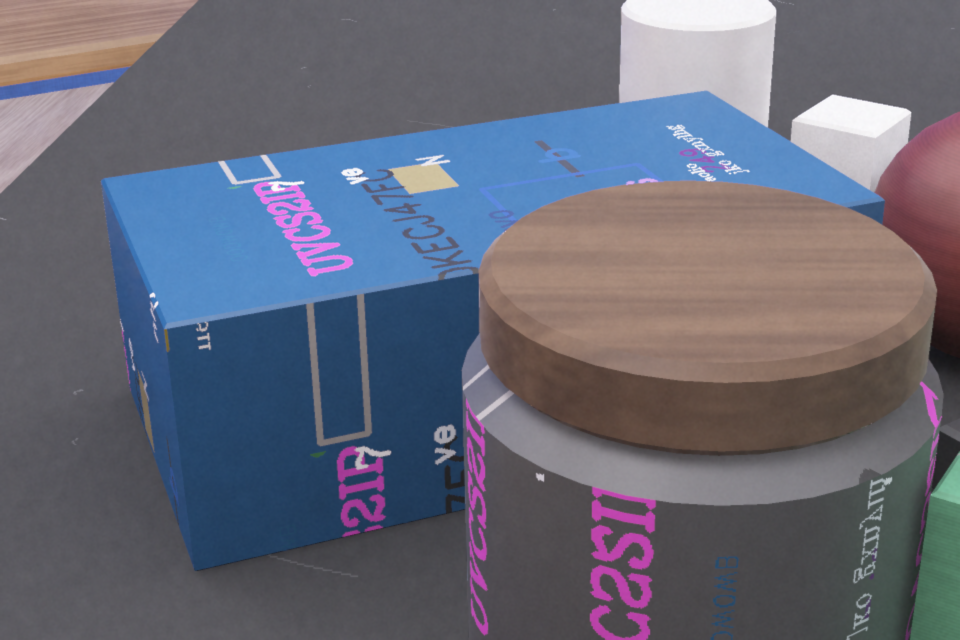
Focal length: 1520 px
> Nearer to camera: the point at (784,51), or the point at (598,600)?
Going with the point at (598,600).
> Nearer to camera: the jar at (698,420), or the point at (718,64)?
Going with the jar at (698,420).
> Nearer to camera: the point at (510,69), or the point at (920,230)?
Going with the point at (920,230).
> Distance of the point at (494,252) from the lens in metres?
The depth is 0.242 m.
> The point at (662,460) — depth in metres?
Around 0.216 m.
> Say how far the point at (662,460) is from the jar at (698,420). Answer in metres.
Estimated: 0.009 m.
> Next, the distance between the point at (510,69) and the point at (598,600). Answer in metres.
My estimate is 0.434 m.
